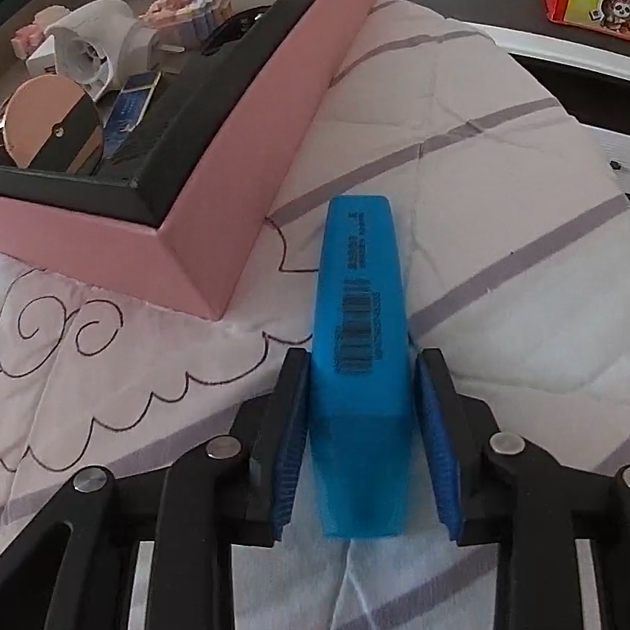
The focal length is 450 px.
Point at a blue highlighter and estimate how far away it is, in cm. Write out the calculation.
Pixel: (359, 375)
Edges: (310, 366), (409, 366)
Apparent size = 409 - 310 = 99 px
Real size ≈ 2.4 cm
Depth = focal length * real size / apparent size = 450 * 2.4 / 99 = 10.9 cm
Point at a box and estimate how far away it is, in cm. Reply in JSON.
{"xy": [596, 1], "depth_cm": 77.1}
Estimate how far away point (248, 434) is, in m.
0.080
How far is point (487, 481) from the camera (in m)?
0.069
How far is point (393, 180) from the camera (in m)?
0.159
